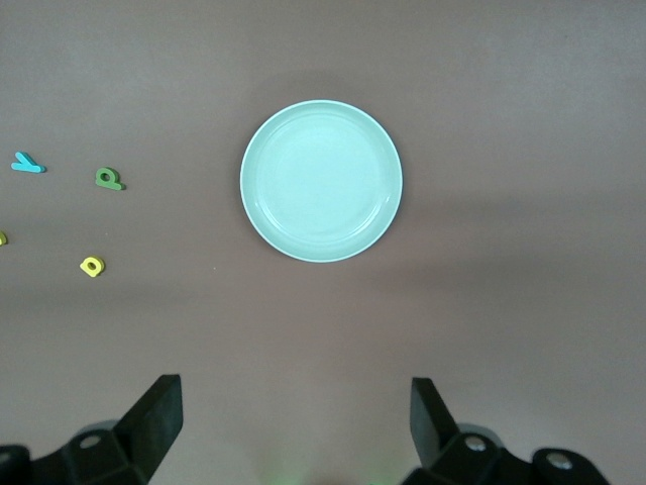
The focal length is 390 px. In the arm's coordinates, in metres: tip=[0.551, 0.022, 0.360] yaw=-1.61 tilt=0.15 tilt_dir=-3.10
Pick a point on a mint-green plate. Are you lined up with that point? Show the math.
Mint-green plate: pixel (321, 171)
Where the gripper would land: (310, 218)
Gap right in the picture ≈ 0.015 m
Gap up in the picture ≈ 0.061 m
Picture right, in the arm's axes = (cos(yaw), sin(yaw)) = (cos(-1.61), sin(-1.61)) = (-0.039, -0.999)
Picture up, in the arm's axes = (-sin(yaw), cos(yaw)) = (0.999, -0.039)
Move = gap right × picture right + gap up × picture up = 0.015 × (-0.039, -0.999) + 0.061 × (0.999, -0.039) = (0.060, -0.017) m
Target = tip + move = (0.551, 0.022) + (0.060, -0.017) = (0.611, 0.005) m
Length of the move = √(0.060² + (-0.017)²) = 0.062 m
Lined up (within 0.02 m)? 0.062 ≥ 0.02, so no
